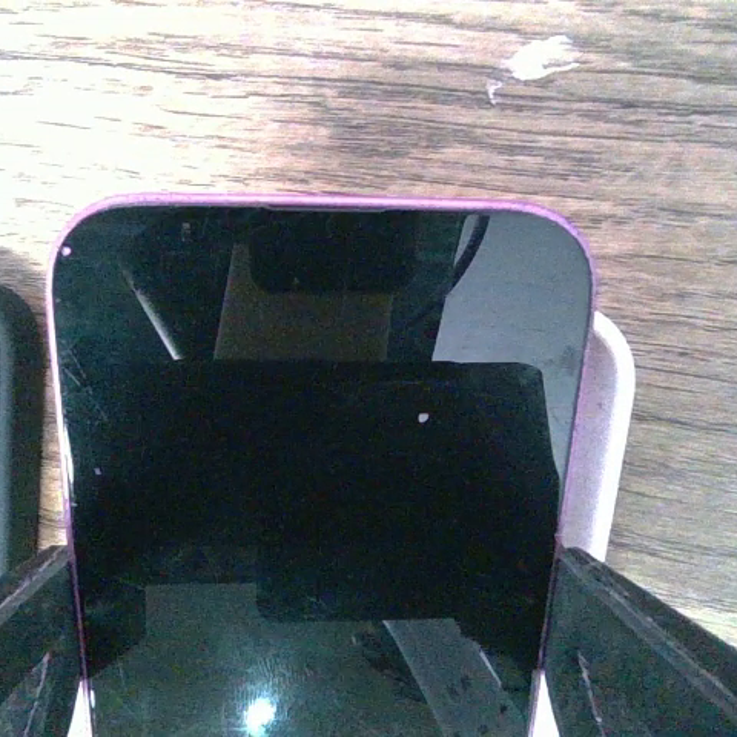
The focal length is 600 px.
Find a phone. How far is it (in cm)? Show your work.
Location: (318, 392)
Edges: (64, 464), (567, 466)
Size in the image = sqrt((567 - 64)^2 + (466 - 464)^2) = 503 px
Physical size ≈ 6.8 cm
Distance = focal length * physical size / size in the image = 600 * 6.8 / 503 = 8.1 cm
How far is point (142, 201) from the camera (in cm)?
7.4
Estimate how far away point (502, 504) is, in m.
0.082
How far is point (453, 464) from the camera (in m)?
0.080
